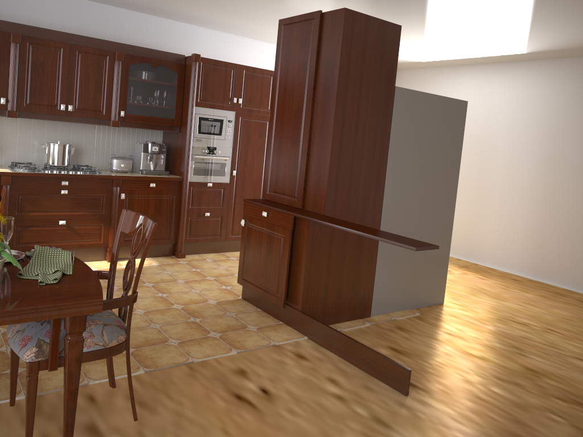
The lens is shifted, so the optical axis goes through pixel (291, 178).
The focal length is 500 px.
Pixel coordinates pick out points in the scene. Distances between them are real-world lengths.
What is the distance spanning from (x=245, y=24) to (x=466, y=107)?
7.95 feet

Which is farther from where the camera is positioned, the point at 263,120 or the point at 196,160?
the point at 263,120

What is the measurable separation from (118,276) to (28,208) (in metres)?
0.95

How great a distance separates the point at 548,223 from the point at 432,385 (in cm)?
346

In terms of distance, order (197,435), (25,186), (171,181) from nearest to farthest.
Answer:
(197,435), (25,186), (171,181)

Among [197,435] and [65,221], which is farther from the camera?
[65,221]

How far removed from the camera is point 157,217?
495 cm

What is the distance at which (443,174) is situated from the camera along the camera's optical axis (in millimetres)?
4176

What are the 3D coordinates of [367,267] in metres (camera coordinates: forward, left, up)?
(3.75, -0.57, -0.66)

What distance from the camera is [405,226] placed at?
3.96m

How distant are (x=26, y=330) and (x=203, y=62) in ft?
12.3

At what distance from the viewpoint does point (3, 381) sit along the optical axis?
242cm

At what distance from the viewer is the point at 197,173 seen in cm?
515

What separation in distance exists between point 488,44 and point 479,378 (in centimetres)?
345

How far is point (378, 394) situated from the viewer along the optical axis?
8.72 ft

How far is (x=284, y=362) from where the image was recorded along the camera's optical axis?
2932 mm

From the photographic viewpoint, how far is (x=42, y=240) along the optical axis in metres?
4.34

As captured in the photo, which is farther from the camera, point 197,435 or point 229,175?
point 229,175

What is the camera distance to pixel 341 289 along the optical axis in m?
3.61

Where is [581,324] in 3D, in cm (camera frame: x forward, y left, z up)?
(416, -240, -121)

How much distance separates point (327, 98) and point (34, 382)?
7.99ft

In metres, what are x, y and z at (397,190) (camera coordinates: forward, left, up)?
(3.85, -0.81, -0.09)

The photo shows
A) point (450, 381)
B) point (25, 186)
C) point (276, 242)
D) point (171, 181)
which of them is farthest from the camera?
point (171, 181)
